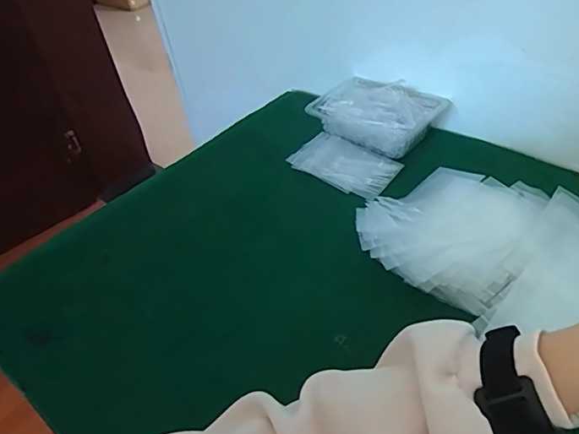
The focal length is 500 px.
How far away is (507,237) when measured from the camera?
50.7 cm

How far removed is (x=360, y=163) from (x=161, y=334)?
36.8cm

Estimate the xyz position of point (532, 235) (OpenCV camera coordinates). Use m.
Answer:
(0.255, 0.019, 0.510)

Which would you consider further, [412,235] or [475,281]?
[412,235]

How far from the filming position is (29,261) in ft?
2.078

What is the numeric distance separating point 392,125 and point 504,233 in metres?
0.225

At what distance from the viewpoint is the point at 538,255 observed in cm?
49.3

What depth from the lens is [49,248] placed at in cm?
65.4

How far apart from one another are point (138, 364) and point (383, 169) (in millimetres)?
440

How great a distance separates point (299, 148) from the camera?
2.404ft

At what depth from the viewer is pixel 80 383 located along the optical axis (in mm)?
677

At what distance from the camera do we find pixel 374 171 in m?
0.669

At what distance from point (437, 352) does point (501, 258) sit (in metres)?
0.220

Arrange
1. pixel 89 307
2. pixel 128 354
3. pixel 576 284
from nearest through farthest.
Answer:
pixel 576 284 < pixel 89 307 < pixel 128 354

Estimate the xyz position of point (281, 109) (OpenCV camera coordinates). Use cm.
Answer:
(-1.2, -17.2, 79.4)

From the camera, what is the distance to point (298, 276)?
0.752 meters

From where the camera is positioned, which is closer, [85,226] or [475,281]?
[475,281]

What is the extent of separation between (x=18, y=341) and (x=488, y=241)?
0.558 meters

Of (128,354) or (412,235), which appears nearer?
(412,235)

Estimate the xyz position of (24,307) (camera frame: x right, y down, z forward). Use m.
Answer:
(-0.315, 0.108, 0.602)

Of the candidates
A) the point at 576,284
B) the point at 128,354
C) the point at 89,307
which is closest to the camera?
the point at 576,284

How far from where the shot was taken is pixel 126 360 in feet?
2.285

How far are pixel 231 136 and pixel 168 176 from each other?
0.405 feet
